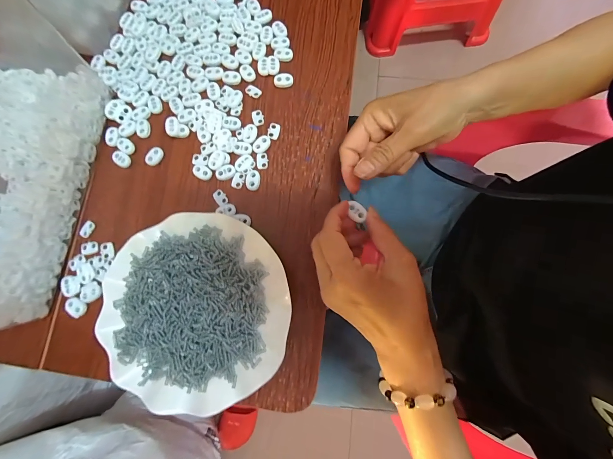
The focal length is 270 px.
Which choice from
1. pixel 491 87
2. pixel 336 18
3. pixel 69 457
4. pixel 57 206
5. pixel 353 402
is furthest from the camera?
pixel 69 457

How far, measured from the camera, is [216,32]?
33.6 centimetres

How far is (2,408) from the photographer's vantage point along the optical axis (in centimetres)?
47.2

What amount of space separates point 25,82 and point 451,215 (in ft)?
1.855

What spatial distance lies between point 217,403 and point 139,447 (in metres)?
0.421

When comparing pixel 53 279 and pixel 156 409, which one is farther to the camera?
pixel 53 279

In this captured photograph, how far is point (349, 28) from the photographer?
333mm

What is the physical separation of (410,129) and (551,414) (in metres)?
0.267

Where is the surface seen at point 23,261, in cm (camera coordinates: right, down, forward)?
(-27.5, 3.1, 26.6)

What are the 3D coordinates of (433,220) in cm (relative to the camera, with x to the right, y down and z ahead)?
(19.2, -1.4, 41.1)

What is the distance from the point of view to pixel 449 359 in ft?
1.134

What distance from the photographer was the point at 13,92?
1.036 ft

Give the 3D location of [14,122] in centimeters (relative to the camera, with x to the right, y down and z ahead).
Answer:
(-32.8, -12.0, 30.8)

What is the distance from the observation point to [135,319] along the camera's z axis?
268 millimetres

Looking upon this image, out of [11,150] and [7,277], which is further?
[11,150]

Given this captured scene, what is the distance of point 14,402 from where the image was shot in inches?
19.14

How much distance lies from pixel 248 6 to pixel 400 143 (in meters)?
0.276

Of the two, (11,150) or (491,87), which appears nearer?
(491,87)

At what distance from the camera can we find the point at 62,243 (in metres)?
0.297

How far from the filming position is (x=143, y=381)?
0.260m

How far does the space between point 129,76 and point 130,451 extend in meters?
0.623

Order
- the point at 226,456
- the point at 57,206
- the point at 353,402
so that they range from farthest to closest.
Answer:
1. the point at 226,456
2. the point at 353,402
3. the point at 57,206

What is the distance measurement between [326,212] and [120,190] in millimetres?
240
